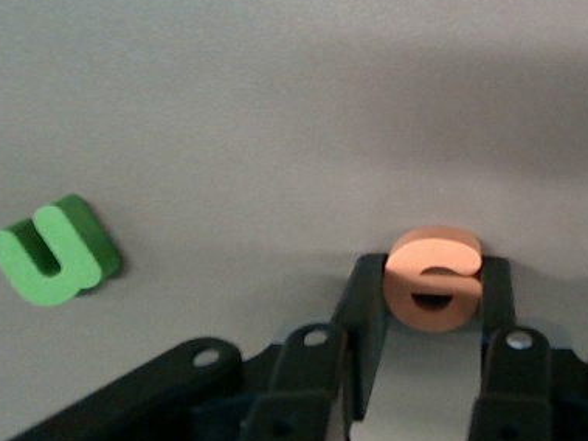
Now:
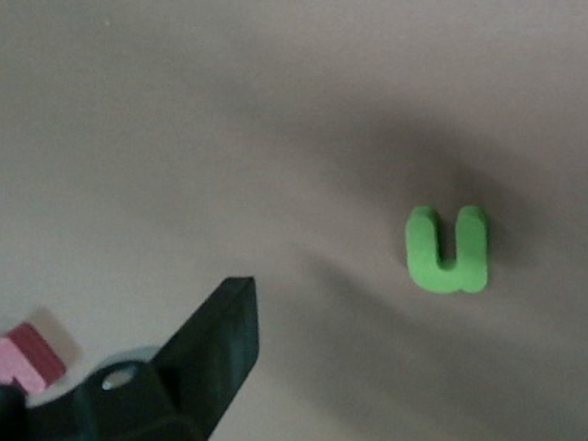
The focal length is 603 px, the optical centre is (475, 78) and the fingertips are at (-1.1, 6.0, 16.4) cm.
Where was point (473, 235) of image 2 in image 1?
[59, 226]
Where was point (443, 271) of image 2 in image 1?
[51, 277]
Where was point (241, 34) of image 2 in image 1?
out of view
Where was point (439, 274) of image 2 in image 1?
[48, 281]
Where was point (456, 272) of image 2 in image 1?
[65, 273]
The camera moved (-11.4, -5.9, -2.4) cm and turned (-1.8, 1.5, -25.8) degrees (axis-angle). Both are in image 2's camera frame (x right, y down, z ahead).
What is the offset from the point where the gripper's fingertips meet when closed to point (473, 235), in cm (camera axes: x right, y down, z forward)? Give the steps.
Match in image 1: (59, 226)
Lens distortion: small
With the camera's turn undone = (59, 226) rotated by (1.8, -1.5, 25.8) degrees = (17, 7)
Shift in x = 17 - 473 = -456 px
Pixels from centre = 17 - 475 = -458 px
Depth = (focal length * move right - pixels from centre * move ahead) / shift = (603 * (-11.4) - (-458) * (-2.4)) / (-456) = (-6874.2 - 1099.2) / (-456) = -7973.4 / (-456) = 17.5 cm
Right of the camera = (x - centre x) * depth / focal length = (473 - 475) * 17.5 / 603 = -0.1 cm
Down from the camera = (y - centre y) * depth / focal length = (235 - 78) * 17.5 / 603 = 4.6 cm
Offset = (right, down, depth) - fingertips = (-0.1, 4.6, 17.5) - (-1.1, 6.0, 16.4) = (1.0, -1.4, 1.1) cm
Is that point where the fingertips would close? maybe
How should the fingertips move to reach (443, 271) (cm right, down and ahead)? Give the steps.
Match in image 1: (51, 277)
Lens distortion: small
With the camera's turn undone = (51, 277) rotated by (1.8, -1.5, 25.8) degrees = (-12, 51)
Shift in x = -12 - 443 = -455 px
Pixels from centre = -12 - 475 = -487 px
Depth = (focal length * move right - pixels from centre * move ahead) / shift = (603 * (-11.4) - (-487) * (-2.4)) / (-455) = (-6874.2 - 1168.8) / (-455) = -8043 / (-455) = 17.7 cm
Right of the camera = (x - centre x) * depth / focal length = (443 - 475) * 17.7 / 603 = -0.9 cm
Down from the camera = (y - centre y) * depth / focal length = (271 - 78) * 17.7 / 603 = 5.7 cm
Offset = (right, down, depth) - fingertips = (-0.9, 5.7, 17.7) - (-1.1, 6.0, 16.4) = (0.2, -0.3, 1.3) cm
Is that point where the fingertips would close? maybe
